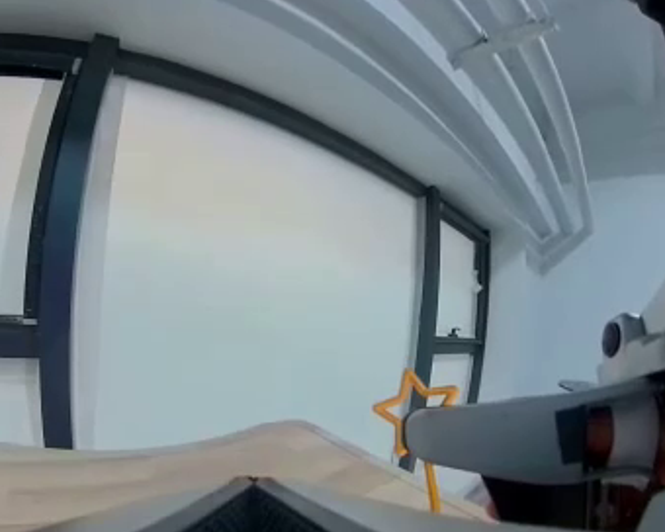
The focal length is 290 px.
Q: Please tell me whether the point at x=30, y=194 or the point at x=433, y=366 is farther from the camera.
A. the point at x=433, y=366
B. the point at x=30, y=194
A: A
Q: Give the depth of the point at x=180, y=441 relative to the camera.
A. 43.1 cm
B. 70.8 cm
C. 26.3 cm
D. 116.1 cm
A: B
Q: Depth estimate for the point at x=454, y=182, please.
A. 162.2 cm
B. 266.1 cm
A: A
